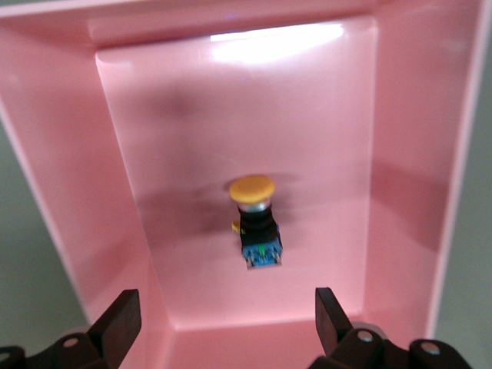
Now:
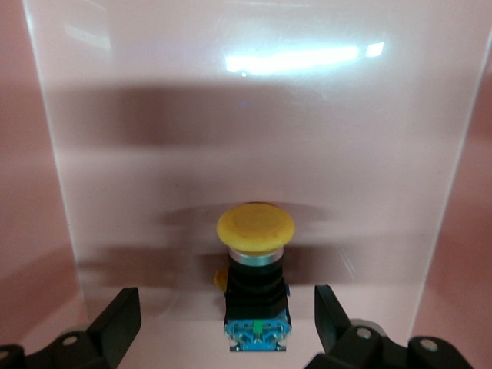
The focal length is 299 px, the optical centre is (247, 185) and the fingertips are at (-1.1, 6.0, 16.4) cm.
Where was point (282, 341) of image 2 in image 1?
[278, 258]
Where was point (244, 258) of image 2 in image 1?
[247, 208]
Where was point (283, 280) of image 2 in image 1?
[273, 219]
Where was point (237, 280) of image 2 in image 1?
[246, 223]
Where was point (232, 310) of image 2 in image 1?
[245, 242]
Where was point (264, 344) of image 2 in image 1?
[268, 262]
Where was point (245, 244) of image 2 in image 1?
[246, 198]
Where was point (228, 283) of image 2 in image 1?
[239, 224]
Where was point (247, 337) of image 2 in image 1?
[256, 258]
